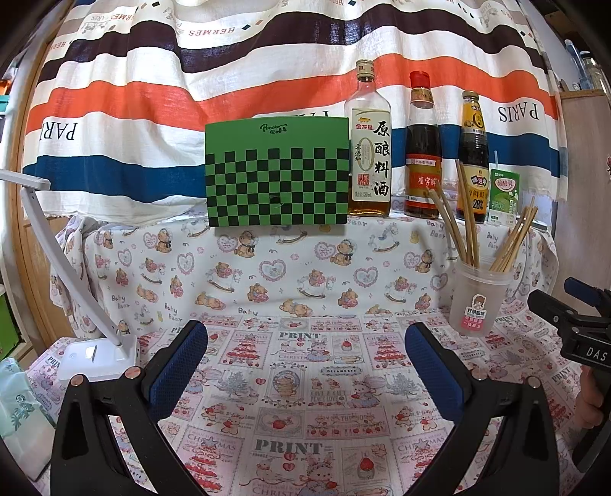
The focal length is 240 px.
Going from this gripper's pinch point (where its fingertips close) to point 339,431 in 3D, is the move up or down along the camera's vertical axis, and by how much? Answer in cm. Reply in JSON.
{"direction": "down", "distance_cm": 11.5}

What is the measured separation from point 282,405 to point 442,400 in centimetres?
16.8

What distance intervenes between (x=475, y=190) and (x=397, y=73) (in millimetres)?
237

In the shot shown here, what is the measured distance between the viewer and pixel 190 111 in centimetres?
27.8

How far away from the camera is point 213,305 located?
33.4 cm

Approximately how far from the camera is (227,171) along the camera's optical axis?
10.08 inches

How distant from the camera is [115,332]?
201 mm

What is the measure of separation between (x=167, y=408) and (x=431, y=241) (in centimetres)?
35.7

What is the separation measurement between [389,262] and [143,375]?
0.32 metres

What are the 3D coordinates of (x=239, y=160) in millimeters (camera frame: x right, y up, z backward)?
(-75, 111, -252)

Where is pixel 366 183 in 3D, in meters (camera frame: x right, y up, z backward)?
(0.090, 0.103, -0.317)

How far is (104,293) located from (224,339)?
0.26 m

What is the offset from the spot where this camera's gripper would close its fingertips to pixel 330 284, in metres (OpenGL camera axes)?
(0.037, -0.008, -0.200)

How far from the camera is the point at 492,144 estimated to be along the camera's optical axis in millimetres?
318

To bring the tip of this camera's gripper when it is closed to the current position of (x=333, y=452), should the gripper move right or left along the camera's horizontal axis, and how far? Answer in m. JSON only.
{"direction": "right", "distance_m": 0.023}

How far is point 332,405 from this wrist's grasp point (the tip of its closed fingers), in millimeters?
122

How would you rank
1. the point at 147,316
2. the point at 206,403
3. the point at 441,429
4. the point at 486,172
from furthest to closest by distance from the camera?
the point at 147,316 > the point at 486,172 > the point at 206,403 > the point at 441,429

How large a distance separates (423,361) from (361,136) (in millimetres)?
302

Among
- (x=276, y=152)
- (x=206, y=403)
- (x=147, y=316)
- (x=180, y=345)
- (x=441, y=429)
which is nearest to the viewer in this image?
(x=180, y=345)

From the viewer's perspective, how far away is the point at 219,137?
0.793 feet

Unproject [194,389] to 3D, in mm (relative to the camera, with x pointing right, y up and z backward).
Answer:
(-113, -139, -194)

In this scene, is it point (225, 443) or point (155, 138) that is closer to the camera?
point (225, 443)

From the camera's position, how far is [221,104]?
11.42 inches

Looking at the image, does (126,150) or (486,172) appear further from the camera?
(486,172)

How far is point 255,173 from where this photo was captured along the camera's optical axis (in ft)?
0.85

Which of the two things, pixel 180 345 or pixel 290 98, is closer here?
pixel 180 345

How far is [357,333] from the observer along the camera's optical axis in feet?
0.98
